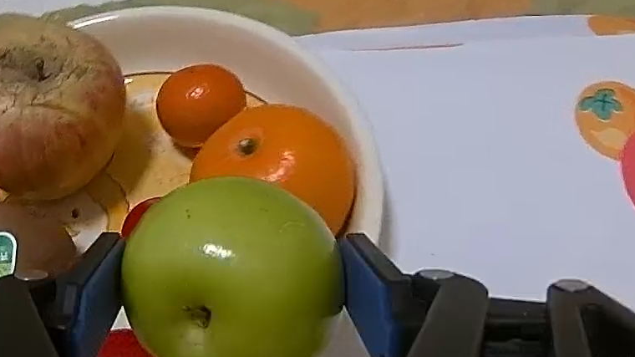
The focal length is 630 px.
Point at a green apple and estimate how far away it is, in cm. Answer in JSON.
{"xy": [229, 268], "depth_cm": 11.4}
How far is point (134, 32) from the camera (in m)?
0.289
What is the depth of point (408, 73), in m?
0.286
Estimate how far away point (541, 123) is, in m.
0.255
